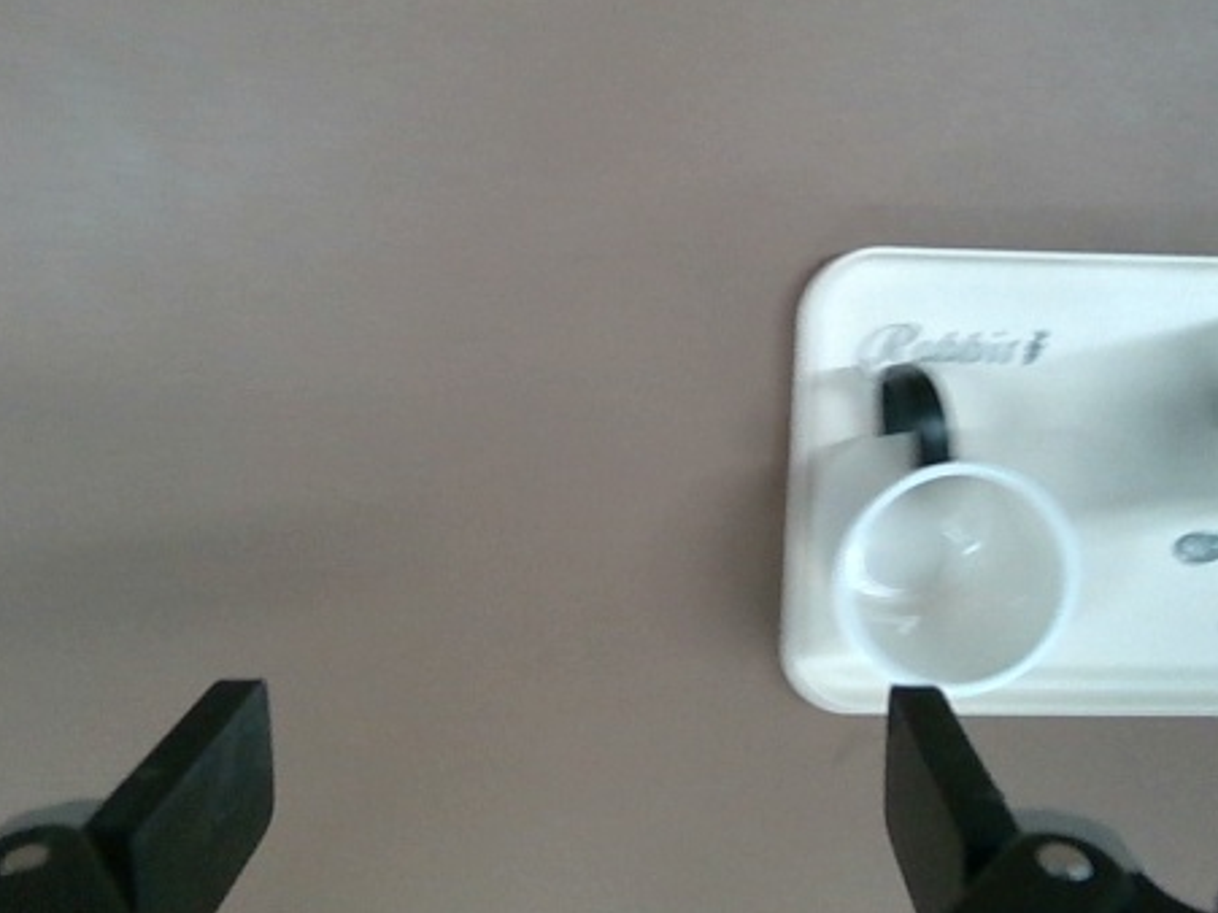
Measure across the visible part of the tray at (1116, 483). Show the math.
Real span: about 22.2 cm
Edge pixels: (1111, 710), (1123, 254)
Apparent span = sqrt((1123 - 1111)^2 + (710 - 254)^2) = 456 px
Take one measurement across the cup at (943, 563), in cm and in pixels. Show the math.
Real span: about 11.5 cm
Edge pixels: (843, 465), (1038, 656)
Apparent span = sqrt((1038 - 843)^2 + (656 - 465)^2) = 273 px
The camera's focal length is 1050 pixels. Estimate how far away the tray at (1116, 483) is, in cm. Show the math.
Distance = focal length * real span / apparent span = 1050 * 22.2 / 456 = 51.1 cm
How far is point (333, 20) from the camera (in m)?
0.45
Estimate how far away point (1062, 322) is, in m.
0.48
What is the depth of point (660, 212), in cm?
46.9
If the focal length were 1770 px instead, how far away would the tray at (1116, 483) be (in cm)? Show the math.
Distance = focal length * real span / apparent span = 1770 * 22.2 / 456 = 86.2 cm
